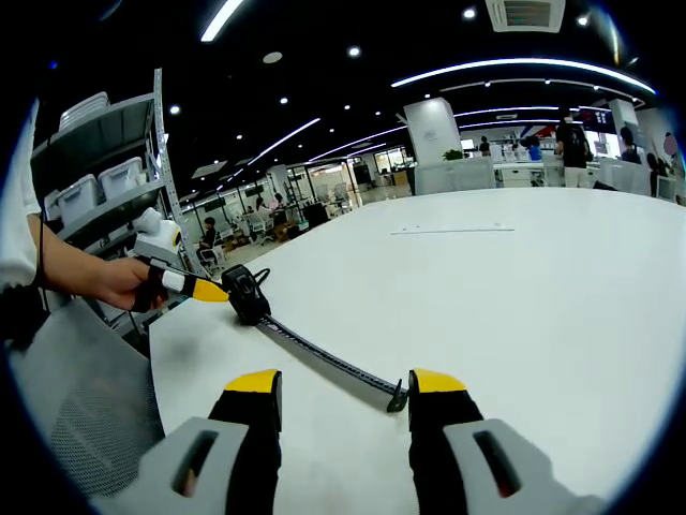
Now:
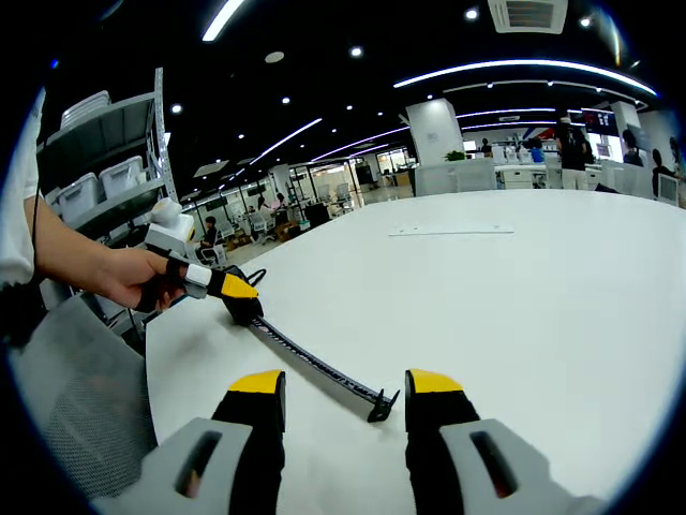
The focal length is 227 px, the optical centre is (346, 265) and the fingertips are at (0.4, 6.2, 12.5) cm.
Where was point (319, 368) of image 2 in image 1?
[334, 363]
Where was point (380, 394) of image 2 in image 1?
[397, 385]
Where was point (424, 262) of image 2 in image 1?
[427, 260]
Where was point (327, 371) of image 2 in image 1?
[342, 366]
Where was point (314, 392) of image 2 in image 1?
[328, 386]
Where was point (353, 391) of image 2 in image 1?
[369, 383]
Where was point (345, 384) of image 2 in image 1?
[361, 377]
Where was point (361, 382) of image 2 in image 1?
[376, 375]
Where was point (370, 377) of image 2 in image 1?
[383, 370]
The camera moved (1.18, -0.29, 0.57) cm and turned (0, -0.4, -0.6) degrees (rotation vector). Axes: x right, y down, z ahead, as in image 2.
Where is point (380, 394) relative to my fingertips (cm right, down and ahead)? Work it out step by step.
In image 1: (397, 385)
Lens distortion: too large to triangulate
Estimated depth ~ 12.5 cm
Right of the camera ~ 2.1 cm
Down from the camera ~ 8.1 cm
From the fingertips = (right, down, depth) - fingertips = (2.1, 8.1, 12.5) - (0.4, 6.2, 12.5) = (1.7, 1.9, 0.0) cm
Between the fingers? no
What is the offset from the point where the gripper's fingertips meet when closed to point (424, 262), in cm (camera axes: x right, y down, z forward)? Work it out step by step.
In image 1: (427, 260)
Lens distortion: small
Corrected for the turn = (427, 260) rotated by (0, 0.4, 0.6) degrees = (429, 261)
Parallax in x = 429 - 424 = 5 px, too small to triangulate
Estimated depth ~ 35.2 cm
Right of the camera ~ 12.7 cm
Down from the camera ~ -0.5 cm
From the fingertips = (right, down, depth) - fingertips = (12.7, -0.5, 35.2) - (0.4, 6.2, 12.5) = (12.3, -6.7, 22.7) cm
Between the fingers? no
